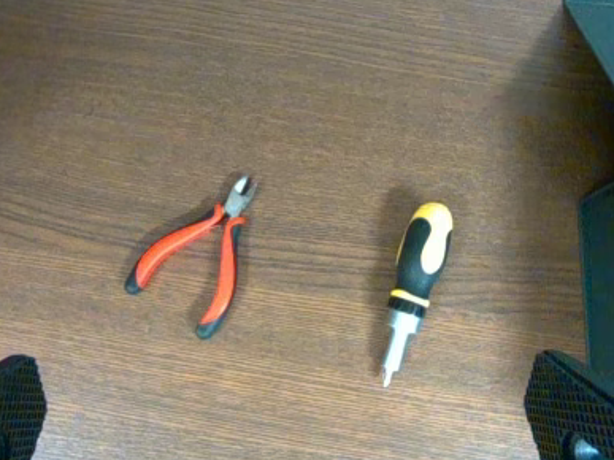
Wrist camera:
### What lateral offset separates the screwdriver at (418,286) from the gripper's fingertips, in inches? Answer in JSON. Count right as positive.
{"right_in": 3}

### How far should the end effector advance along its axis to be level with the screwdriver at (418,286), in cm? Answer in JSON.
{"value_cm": 19}

